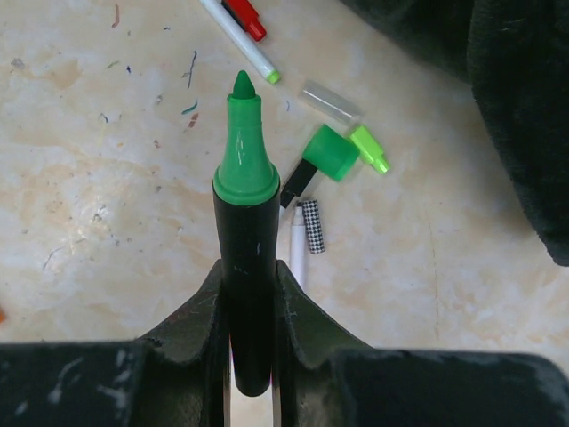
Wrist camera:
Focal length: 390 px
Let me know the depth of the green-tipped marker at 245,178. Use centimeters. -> 8.7 centimeters
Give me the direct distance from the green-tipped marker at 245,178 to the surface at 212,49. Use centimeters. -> 19.1 centimeters
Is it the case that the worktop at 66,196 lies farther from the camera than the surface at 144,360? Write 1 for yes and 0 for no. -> 1
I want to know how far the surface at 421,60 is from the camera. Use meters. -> 0.277 meters
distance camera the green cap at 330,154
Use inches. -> 9.9 inches
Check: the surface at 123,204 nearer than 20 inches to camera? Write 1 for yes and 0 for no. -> 1
